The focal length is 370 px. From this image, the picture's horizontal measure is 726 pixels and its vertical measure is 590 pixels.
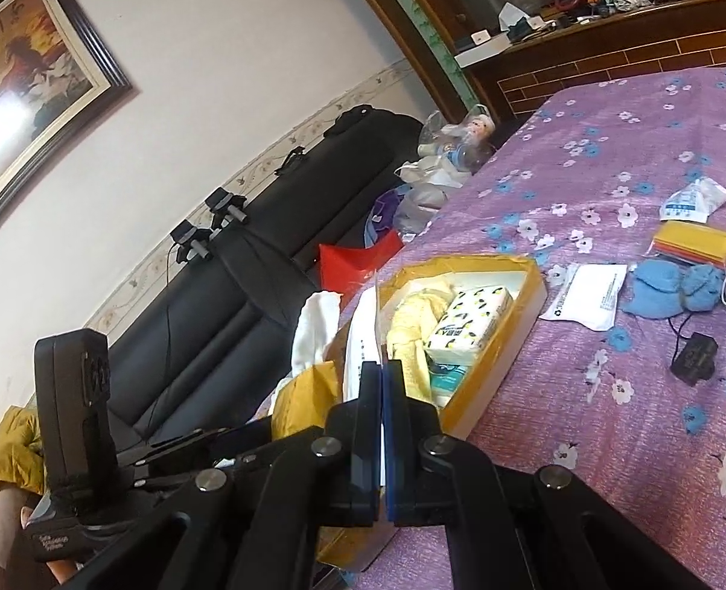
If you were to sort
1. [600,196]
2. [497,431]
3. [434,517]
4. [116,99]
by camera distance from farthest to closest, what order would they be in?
1. [116,99]
2. [600,196]
3. [497,431]
4. [434,517]

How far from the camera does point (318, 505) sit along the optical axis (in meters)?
0.070

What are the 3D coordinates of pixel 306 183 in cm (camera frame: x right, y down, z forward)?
(-21.8, -41.9, 135.4)

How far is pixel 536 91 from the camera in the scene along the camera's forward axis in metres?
1.165

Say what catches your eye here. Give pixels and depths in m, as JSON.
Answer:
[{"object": "white sachet", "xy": [588, 296], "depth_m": 0.274}, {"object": "box", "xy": [528, 290], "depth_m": 0.291}, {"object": "blue cloth", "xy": [667, 290], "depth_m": 0.202}, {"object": "purple floral tablecloth", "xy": [655, 441], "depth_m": 0.162}, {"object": "yellow-red pack", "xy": [697, 242], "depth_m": 0.207}, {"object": "white packet", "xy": [362, 338], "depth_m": 0.151}]

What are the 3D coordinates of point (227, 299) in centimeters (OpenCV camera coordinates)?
(-45.5, 1.9, 118.6)

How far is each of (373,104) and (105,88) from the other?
4.153ft

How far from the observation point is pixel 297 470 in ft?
0.237

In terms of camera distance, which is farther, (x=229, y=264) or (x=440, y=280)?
(x=229, y=264)

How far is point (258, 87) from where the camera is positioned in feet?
4.525

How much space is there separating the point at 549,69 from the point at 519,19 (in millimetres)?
226

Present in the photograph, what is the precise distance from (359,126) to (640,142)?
1.238 metres

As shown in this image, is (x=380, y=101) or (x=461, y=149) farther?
(x=380, y=101)

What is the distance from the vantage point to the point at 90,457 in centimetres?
11.8

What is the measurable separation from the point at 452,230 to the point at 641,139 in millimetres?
319

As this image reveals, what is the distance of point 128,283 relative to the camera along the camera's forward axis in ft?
4.007

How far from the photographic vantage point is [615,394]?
0.671 feet

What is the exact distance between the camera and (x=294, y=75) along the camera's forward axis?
1.453 metres
